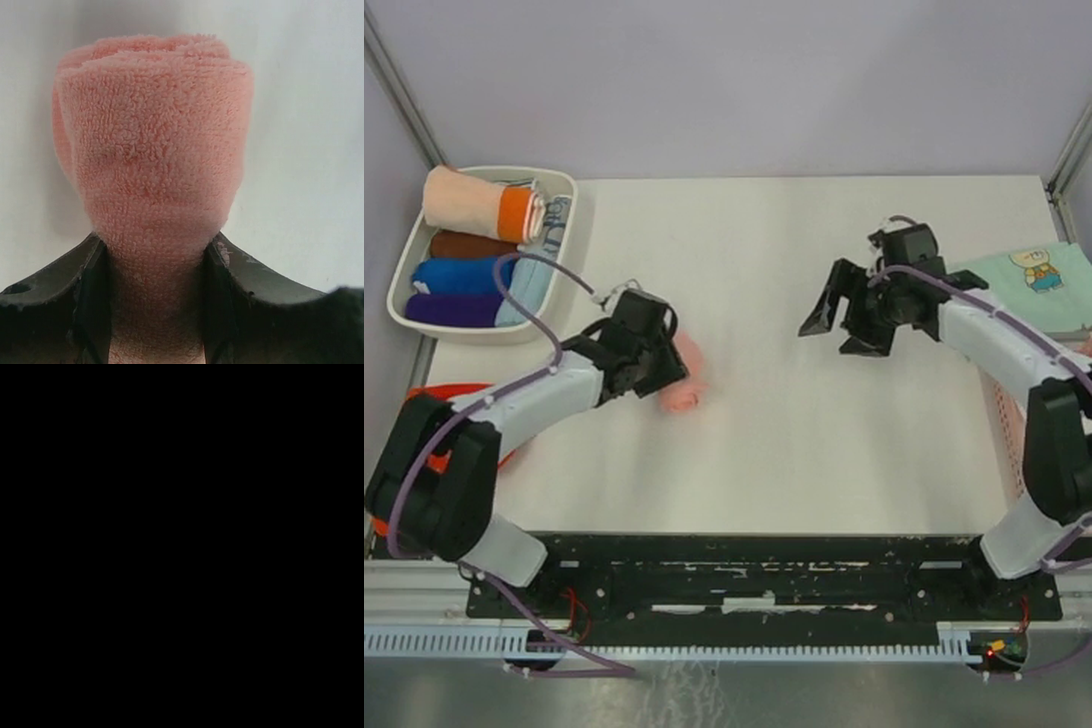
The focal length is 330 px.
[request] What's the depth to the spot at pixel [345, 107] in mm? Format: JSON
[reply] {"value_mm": 235}
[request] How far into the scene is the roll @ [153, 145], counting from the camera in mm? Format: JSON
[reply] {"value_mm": 90}
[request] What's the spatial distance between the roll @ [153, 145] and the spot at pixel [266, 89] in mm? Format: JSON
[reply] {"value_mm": 135}
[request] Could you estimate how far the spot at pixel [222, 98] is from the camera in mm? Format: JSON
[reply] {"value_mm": 91}
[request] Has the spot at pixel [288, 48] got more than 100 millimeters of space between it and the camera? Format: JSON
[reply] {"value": true}
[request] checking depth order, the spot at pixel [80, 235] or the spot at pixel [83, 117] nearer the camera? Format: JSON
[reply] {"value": "spot at pixel [83, 117]"}
